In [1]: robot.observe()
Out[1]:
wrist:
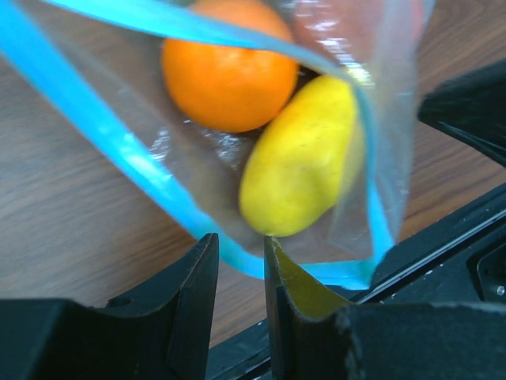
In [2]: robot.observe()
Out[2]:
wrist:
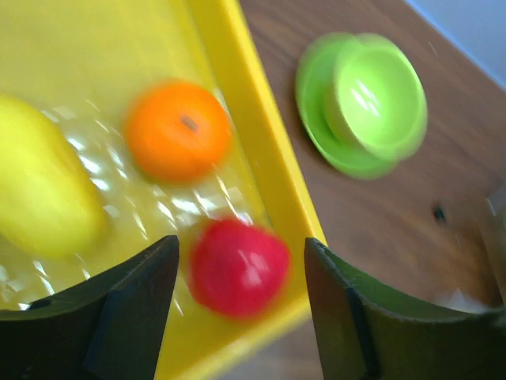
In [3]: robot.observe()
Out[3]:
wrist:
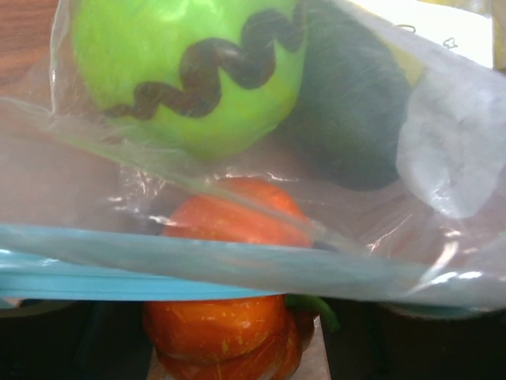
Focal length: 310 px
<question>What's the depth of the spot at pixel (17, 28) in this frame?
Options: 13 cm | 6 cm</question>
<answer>13 cm</answer>
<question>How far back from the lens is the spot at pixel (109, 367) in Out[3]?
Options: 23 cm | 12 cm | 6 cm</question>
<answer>6 cm</answer>
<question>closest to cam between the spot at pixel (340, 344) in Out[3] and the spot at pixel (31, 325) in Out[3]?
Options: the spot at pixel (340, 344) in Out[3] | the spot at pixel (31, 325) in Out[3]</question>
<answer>the spot at pixel (31, 325) in Out[3]</answer>
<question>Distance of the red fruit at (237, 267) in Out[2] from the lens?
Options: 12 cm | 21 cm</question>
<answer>21 cm</answer>
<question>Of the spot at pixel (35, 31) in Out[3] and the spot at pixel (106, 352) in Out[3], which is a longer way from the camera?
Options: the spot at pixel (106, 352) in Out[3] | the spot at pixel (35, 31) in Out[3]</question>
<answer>the spot at pixel (35, 31) in Out[3]</answer>
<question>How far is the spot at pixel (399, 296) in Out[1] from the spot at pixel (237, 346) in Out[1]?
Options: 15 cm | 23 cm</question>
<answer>15 cm</answer>
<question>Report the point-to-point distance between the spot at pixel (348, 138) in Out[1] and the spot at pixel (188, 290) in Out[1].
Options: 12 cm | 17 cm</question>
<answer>12 cm</answer>
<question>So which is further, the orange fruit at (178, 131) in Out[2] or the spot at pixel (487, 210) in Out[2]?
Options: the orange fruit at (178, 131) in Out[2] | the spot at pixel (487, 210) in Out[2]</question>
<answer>the spot at pixel (487, 210) in Out[2]</answer>
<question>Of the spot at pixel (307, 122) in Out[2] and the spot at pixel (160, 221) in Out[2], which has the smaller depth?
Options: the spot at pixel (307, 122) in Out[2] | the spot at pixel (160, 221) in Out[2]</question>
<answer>the spot at pixel (160, 221) in Out[2]</answer>
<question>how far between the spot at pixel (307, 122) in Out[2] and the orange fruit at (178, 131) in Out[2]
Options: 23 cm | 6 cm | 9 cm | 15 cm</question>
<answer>15 cm</answer>
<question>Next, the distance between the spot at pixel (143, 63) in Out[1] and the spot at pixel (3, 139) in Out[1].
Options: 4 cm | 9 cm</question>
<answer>9 cm</answer>
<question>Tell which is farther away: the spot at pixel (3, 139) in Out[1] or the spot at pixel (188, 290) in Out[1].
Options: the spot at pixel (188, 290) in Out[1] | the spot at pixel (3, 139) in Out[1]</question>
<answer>the spot at pixel (3, 139) in Out[1]</answer>
